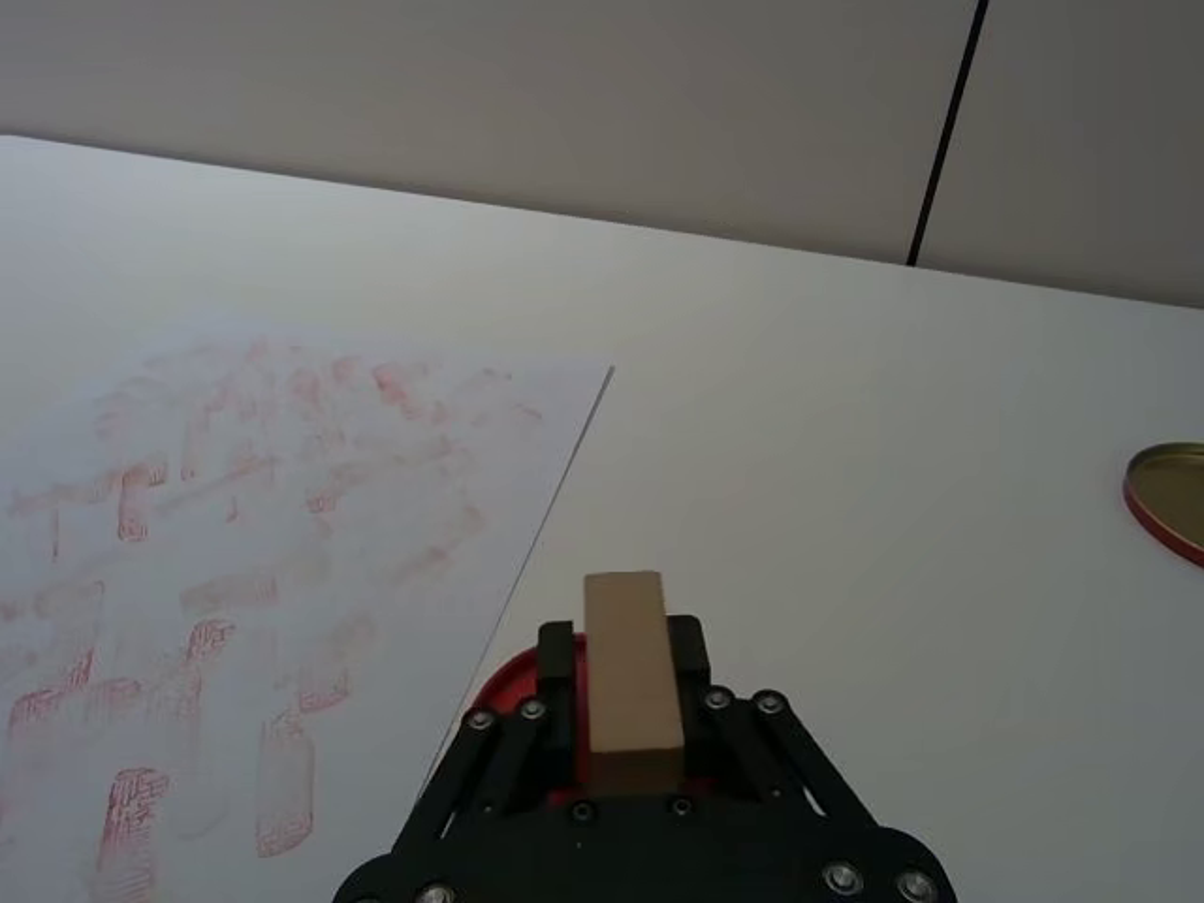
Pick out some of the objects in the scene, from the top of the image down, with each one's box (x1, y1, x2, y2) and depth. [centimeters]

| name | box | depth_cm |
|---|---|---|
| white paper sheet | [0, 329, 608, 903] | 22.6 |
| red round lid | [1123, 442, 1204, 566] | 24.9 |

